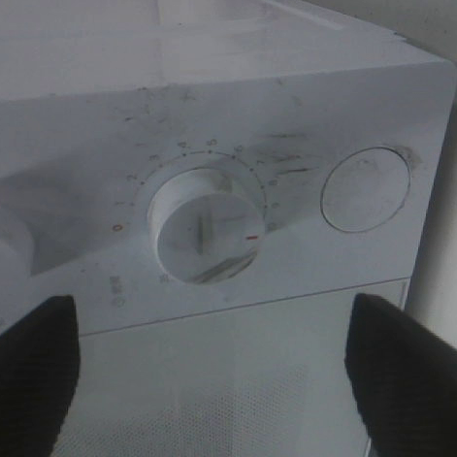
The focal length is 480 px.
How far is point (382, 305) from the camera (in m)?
0.110
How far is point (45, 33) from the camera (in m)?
0.217
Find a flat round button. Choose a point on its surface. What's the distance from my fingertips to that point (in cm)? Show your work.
Where the fingertips would meet: at (211, 331), depth ≈ 12.0 cm
Flat round button: at (365, 190), depth ≈ 18.0 cm
Ahead = object depth − fingertip depth = 18.0 − 12.0 = 6.0 cm
Right of the fingertips ≈ 5.7 cm
Down from the fingertips ≈ -3.7 cm
Total distance = √(ahead² + right² + down²) = √(6.0² + 5.7² + (-3.7)²) = 9.1 cm
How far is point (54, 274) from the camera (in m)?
0.167
